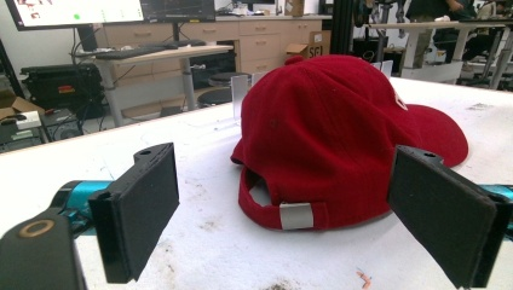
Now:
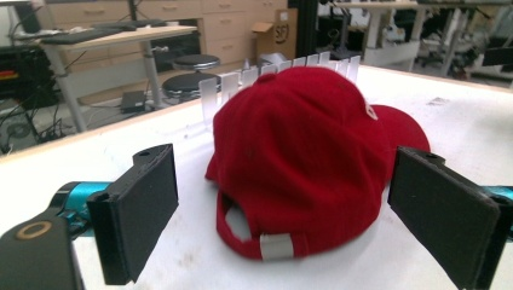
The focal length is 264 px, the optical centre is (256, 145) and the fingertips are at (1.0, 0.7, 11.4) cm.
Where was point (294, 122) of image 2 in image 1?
[319, 94]
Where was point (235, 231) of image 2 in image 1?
[256, 201]
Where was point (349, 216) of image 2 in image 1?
[372, 190]
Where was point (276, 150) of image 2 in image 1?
[299, 121]
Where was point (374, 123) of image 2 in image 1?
[404, 112]
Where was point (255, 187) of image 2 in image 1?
[278, 158]
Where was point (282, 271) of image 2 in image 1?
[301, 240]
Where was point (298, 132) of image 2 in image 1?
[322, 103]
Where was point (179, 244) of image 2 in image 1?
[202, 212]
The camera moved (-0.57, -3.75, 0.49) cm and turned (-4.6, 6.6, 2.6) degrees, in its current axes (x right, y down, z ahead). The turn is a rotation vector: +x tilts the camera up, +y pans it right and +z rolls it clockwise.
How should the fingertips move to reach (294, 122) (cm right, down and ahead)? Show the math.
Same point in image 1: (319, 94)
Lens distortion: small
Corrected for the turn = (319, 94) rotated by (4.6, -6.6, -2.6) degrees = (286, 71)
Shift in y = 71 - 122 = -51 px
Pixels from centre = 71 - 145 = -74 px
Depth = (focal length × move down - pixels from centre × move ahead) / shift = (264 × (-3.75) - (-74) × 0.49) / (-51) = (-990 - (-36.26)) / (-51) = -953.74 / (-51) = 18.7 cm
Right of the camera = (x - centre x) × depth / focal length = (294 - 256) × 18.7 / 264 = 2.7 cm
Down from the camera = (y - centre y) × depth / focal length = (122 - 145) × 18.7 / 264 = -1.6 cm
From the fingertips = (right, down, depth) - fingertips = (2.7, -1.6, 18.7) - (1.0, 0.7, 11.4) = (1.7, -2.3, 7.3) cm
If I closed now, would that point be between the fingertips? no
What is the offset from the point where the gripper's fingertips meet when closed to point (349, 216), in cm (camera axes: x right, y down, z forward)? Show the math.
Same point in image 1: (372, 190)
Lens distortion: small
Corrected for the turn = (372, 190) rotated by (4.6, -6.6, -2.6) degrees = (338, 163)
Shift in y = 163 - 216 = -53 px
Pixels from centre = 163 - 145 = 18 px
Depth = (focal length × move down - pixels from centre × move ahead) / shift = (264 × (-3.75) - 18 × 0.49) / (-53) = (-990 - 8.82) / (-53) = -998.82 / (-53) = 18.8 cm
Right of the camera = (x - centre x) × depth / focal length = (349 - 256) × 18.8 / 264 = 6.6 cm
Down from the camera = (y - centre y) × depth / focal length = (216 - 145) × 18.8 / 264 = 5.1 cm
From the fingertips = (right, down, depth) - fingertips = (6.6, 5.1, 18.8) - (1.0, 0.7, 11.4) = (5.6, 4.4, 7.4) cm
If I closed now, would that point be between the fingertips? no
